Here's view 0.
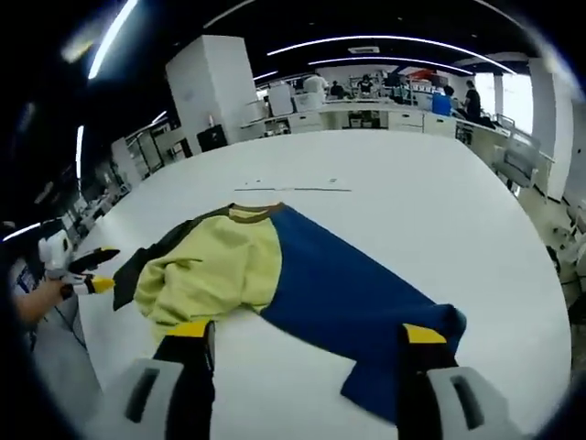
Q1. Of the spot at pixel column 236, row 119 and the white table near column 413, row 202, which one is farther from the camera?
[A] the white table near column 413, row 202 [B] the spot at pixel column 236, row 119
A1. [B]

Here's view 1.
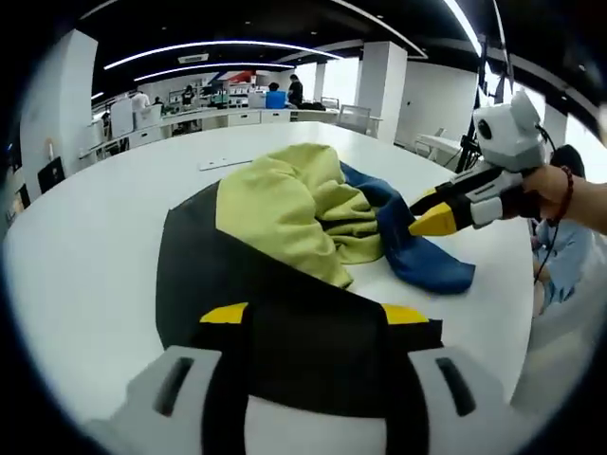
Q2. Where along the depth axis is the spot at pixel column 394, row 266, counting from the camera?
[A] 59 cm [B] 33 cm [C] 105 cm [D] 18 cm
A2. [D]

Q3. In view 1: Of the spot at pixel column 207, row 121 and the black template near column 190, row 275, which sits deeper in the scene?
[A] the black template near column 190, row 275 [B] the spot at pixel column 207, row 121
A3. [B]

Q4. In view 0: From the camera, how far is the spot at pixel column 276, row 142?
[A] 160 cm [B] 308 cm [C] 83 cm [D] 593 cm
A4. [C]

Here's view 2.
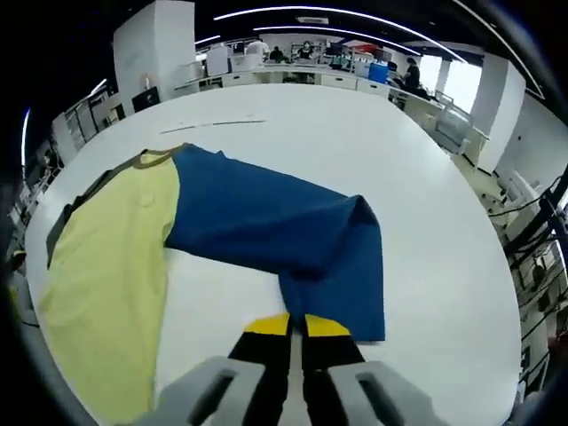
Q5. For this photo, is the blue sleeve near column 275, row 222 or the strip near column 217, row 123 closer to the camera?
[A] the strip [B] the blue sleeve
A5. [B]

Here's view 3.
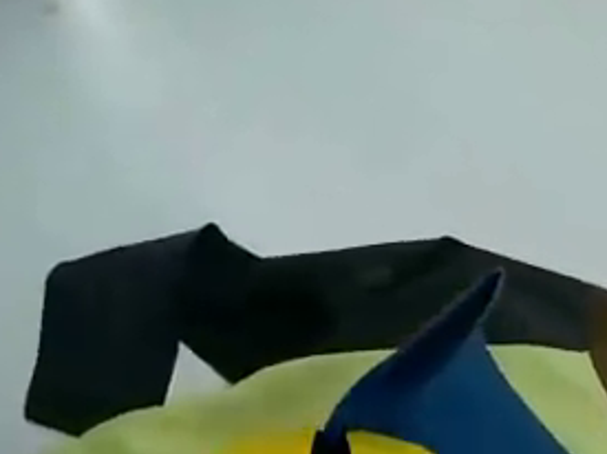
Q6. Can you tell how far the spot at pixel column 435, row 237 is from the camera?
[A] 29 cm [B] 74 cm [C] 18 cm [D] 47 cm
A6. [A]

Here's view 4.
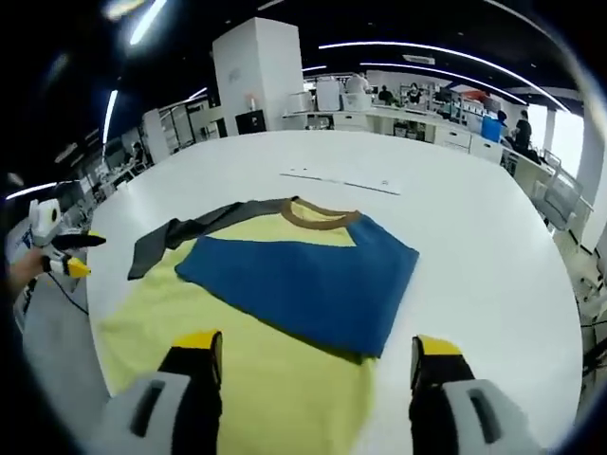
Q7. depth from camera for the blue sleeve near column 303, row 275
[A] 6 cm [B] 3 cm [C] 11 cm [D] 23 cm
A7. [D]

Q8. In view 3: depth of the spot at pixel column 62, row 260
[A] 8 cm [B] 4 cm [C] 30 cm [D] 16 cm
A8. [C]

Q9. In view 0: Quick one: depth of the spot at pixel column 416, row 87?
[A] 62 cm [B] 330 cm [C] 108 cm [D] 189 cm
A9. [B]

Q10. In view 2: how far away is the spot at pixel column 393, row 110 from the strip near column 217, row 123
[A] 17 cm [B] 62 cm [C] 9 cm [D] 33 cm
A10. [B]

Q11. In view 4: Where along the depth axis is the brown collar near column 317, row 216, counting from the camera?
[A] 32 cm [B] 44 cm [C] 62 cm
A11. [A]

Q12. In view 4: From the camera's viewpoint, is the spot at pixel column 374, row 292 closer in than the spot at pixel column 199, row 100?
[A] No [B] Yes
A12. [B]

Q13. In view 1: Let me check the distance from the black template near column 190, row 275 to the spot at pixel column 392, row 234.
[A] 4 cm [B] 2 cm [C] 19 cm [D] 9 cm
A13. [C]

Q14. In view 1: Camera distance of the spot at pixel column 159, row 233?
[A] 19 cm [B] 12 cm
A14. [A]

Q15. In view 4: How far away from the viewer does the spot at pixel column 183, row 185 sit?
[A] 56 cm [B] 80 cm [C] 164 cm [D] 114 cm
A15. [A]

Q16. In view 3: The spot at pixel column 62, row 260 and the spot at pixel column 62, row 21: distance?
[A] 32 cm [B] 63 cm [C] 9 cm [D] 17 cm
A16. [B]

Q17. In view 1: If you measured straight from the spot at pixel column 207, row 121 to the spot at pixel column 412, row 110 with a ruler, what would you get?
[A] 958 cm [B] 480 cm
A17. [B]

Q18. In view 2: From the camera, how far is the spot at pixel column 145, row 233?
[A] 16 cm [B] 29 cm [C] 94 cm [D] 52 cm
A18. [A]

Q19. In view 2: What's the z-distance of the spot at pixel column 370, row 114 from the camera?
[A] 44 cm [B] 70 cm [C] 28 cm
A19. [A]

